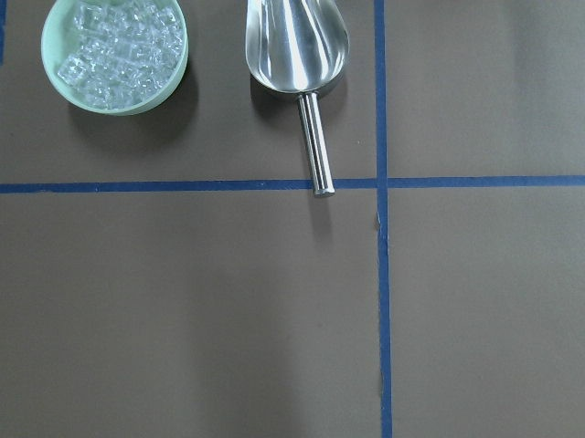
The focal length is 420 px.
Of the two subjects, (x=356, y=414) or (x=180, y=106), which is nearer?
(x=356, y=414)

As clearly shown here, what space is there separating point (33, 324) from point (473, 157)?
0.467 metres

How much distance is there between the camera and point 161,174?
42.8cm

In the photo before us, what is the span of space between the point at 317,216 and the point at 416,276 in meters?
0.111

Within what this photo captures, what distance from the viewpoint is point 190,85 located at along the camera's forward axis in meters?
0.433

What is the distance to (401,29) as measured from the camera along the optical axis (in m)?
0.427

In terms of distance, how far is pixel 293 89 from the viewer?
39.7 cm

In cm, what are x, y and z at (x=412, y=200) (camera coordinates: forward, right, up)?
(41.3, 11.6, 1.7)

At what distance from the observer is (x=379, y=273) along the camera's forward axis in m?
0.409

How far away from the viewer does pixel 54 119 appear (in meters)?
0.438

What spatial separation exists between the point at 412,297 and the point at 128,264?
0.282m

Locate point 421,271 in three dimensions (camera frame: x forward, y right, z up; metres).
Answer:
(0.407, 0.123, -0.052)

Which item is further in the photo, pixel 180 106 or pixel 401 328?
pixel 180 106

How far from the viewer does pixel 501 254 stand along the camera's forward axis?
40.5 cm

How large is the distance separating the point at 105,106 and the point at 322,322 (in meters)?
0.291

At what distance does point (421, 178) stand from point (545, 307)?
168 mm

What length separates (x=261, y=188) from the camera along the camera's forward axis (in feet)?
1.383

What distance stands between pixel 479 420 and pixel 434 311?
0.108 m

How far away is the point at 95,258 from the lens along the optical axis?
1.393 feet

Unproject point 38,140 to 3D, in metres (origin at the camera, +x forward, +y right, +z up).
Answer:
(0.437, -0.264, 0.080)
